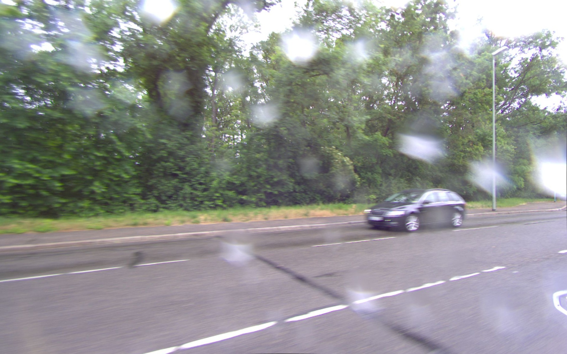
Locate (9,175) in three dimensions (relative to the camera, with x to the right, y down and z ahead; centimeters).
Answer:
(-923, -11, 973)

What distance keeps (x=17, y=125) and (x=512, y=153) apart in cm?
3885

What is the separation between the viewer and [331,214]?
39.4 feet

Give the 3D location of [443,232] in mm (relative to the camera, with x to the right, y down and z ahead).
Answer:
(4521, 1470, 8345)

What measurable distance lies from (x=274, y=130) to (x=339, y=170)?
15.5ft

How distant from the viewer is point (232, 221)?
9745 millimetres

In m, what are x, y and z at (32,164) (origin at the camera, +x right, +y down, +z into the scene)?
(-8.44, -0.46, 9.69)

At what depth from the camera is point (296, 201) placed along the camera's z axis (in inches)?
578

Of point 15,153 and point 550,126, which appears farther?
point 550,126

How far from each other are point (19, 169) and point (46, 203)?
2.58m

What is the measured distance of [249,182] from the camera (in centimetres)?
1481

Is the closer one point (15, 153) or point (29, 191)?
point (15, 153)

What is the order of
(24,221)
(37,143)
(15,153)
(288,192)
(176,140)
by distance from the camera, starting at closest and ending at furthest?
(24,221) < (15,153) < (37,143) < (176,140) < (288,192)

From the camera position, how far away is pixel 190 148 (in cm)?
1348

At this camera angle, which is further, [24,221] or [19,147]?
[19,147]

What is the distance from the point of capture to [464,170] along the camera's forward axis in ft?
83.5

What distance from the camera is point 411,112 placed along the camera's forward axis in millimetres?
18907

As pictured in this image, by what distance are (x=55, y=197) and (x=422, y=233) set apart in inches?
516

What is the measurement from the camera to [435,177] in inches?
1080

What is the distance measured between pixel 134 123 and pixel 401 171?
704 inches

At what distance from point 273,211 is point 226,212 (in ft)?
6.93

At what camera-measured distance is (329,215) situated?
39.1ft

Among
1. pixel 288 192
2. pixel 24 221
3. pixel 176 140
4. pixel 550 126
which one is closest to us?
pixel 24 221
